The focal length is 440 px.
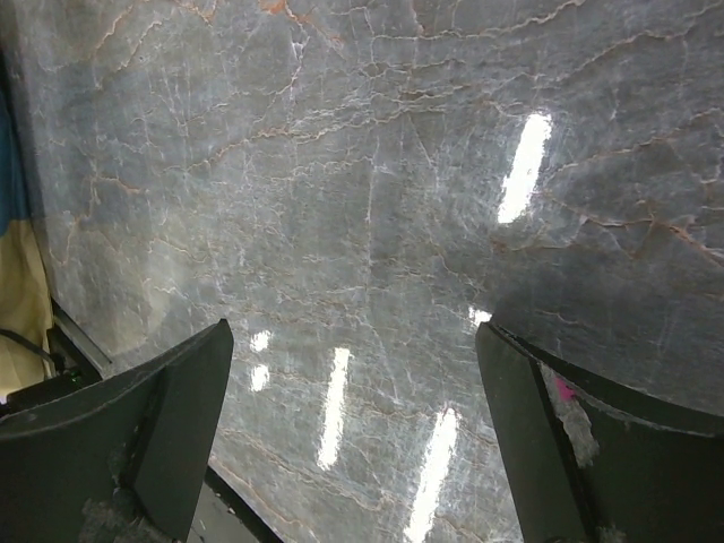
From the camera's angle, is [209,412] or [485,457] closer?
[209,412]

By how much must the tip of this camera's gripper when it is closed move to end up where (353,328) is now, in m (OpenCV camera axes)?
(-0.001, 0.004, 0.044)

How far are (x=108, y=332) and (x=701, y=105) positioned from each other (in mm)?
432

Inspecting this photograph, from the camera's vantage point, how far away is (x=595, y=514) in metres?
0.077

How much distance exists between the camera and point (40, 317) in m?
0.491

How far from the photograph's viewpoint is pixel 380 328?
18.4 cm

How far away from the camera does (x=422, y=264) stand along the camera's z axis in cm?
16.3

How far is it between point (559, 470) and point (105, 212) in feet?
1.148

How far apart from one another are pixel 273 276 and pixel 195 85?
106 millimetres

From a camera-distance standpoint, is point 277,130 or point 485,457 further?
point 277,130

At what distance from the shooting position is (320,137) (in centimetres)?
17.9

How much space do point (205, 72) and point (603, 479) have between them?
22.8 centimetres

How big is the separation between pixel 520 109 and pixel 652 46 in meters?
0.033

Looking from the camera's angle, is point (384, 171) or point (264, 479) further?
point (264, 479)

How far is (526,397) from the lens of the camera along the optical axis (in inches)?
4.23

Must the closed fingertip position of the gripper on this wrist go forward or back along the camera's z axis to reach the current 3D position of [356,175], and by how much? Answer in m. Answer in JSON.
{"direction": "forward", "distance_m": 0.023}

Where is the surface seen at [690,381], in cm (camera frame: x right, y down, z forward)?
(8.9, 2.9, 11.7)

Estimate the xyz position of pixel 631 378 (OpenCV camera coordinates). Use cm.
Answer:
(7.8, 3.1, 12.6)

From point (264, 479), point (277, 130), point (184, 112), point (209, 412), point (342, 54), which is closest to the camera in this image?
point (209, 412)

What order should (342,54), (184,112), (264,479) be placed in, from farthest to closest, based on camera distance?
(264,479), (184,112), (342,54)

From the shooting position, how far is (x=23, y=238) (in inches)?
18.10

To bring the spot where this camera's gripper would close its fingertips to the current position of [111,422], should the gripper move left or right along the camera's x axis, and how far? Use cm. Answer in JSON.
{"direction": "left", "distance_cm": 4.2}

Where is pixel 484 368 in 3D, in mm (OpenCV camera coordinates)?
(40, 31, 142)

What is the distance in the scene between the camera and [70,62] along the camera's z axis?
1.026 feet

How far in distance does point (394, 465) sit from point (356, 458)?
0.023 metres

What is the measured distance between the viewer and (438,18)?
13.7cm

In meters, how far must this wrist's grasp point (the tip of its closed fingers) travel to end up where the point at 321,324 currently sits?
0.060
